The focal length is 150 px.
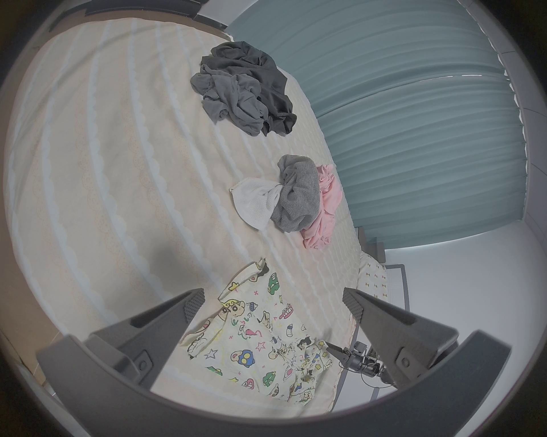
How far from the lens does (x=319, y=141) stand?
0.900 metres

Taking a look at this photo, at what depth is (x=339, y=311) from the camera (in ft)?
2.173

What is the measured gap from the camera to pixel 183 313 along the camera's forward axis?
0.068 m

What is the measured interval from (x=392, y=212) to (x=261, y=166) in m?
1.628

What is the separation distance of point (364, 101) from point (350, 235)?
117.0cm

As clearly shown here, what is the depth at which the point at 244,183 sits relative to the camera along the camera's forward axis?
0.929 ft

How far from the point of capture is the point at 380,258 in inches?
55.66

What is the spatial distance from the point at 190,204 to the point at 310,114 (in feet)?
3.458

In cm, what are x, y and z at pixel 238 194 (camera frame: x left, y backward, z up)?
(6.6, -27.4, 4.5)

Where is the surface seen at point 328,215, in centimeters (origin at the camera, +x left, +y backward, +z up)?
(-16.9, -43.7, 1.0)

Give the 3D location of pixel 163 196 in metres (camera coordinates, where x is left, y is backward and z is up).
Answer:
(0.159, -0.184, 0.032)

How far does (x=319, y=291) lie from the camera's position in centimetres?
50.3

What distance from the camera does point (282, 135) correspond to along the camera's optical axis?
493 millimetres

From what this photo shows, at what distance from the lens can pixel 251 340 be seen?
0.772ft

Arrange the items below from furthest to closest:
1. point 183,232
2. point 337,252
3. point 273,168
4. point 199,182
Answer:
1. point 337,252
2. point 273,168
3. point 199,182
4. point 183,232

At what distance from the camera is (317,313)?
473 millimetres

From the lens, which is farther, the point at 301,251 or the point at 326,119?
the point at 326,119

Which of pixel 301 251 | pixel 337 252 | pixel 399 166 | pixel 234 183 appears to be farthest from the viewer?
pixel 399 166

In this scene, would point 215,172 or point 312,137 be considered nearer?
point 215,172

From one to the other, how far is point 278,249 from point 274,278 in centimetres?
8.3

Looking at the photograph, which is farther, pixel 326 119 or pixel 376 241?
pixel 376 241

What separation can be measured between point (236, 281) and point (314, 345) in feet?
1.364

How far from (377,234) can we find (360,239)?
317 mm
